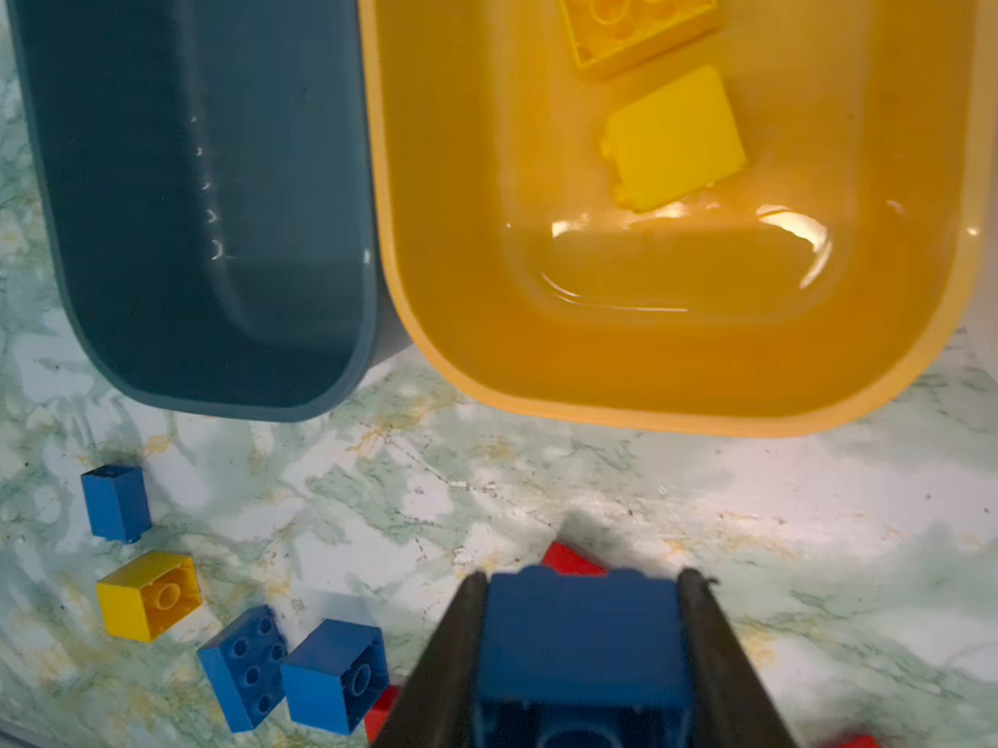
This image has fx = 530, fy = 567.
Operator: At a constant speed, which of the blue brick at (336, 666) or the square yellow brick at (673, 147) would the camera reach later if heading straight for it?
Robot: the blue brick
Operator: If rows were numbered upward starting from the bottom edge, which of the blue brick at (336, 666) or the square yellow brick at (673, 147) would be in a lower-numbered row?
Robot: the blue brick
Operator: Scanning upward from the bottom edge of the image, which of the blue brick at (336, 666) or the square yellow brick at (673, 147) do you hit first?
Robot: the blue brick
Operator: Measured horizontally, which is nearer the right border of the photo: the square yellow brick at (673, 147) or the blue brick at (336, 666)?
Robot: the square yellow brick
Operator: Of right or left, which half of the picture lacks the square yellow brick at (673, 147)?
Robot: left
